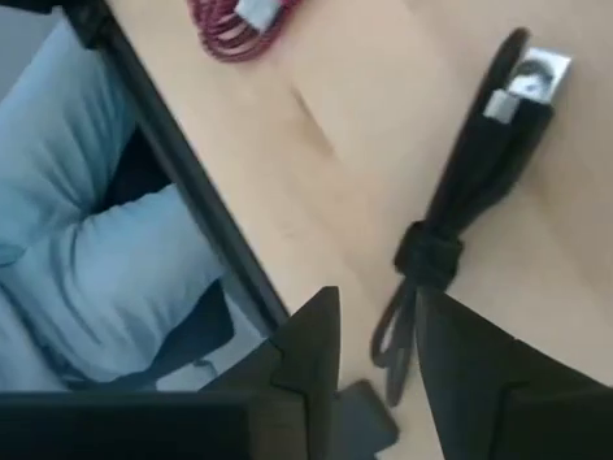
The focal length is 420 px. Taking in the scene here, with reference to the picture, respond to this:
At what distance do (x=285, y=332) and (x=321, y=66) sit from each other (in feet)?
0.30

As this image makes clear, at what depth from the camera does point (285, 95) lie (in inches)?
5.64

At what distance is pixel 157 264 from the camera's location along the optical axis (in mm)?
612

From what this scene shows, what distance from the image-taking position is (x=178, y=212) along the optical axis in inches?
24.22

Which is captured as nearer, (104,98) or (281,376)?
(281,376)

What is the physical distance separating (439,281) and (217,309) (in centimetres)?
66.7

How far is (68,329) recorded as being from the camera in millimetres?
621

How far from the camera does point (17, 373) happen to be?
61.0 cm

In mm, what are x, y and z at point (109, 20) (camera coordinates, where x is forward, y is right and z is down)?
(181, -81, -87)

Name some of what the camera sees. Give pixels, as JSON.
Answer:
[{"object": "USB cable", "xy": [460, 217]}]

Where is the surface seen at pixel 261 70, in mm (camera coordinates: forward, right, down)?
(146, -15, -54)

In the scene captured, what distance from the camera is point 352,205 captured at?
0.14 m

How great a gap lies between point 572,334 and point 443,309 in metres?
0.05

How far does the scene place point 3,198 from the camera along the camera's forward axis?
2.097ft

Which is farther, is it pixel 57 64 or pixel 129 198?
pixel 129 198

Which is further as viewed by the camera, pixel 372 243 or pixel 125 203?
pixel 125 203

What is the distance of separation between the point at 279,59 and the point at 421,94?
50 millimetres

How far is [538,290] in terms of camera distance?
0.11 metres
